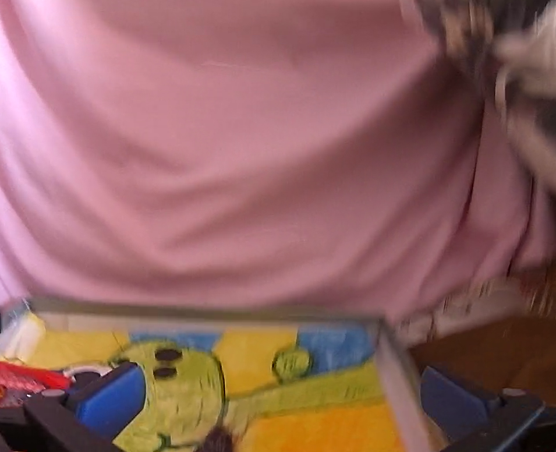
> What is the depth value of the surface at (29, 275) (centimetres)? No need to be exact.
39 centimetres.
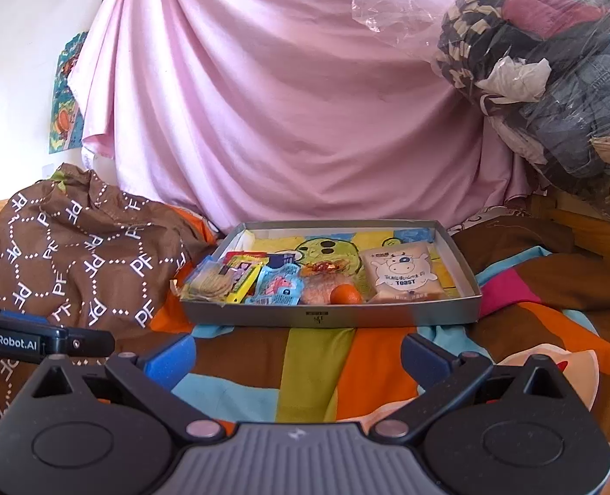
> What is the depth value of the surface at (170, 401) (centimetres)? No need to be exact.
6 centimetres.
